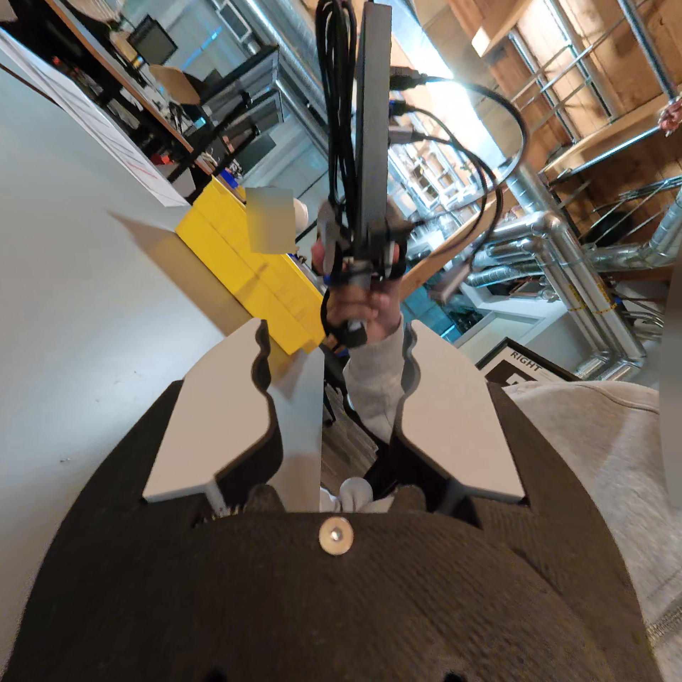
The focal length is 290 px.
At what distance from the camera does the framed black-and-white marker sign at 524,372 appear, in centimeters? 87.0 centimeters
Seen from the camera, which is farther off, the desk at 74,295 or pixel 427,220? pixel 427,220
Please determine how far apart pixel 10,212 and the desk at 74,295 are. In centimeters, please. 7.3 centimeters
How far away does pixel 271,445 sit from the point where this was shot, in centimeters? 7.2 centimeters
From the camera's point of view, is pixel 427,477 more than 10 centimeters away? no
